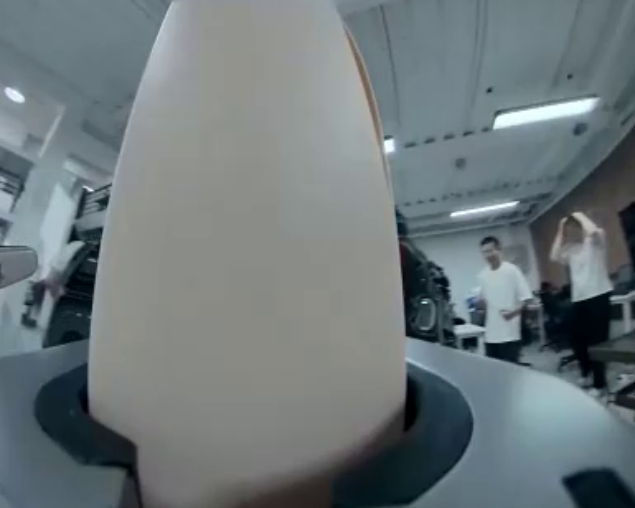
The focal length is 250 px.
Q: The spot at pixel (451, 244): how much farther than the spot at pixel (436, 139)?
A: approximately 2.46 m
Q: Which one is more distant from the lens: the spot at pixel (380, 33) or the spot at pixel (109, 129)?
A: the spot at pixel (109, 129)
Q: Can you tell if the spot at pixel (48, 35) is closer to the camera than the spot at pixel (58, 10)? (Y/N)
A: N
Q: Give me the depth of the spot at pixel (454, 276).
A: approximately 5.10 m
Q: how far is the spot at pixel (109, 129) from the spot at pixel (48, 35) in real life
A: approximately 1.08 m
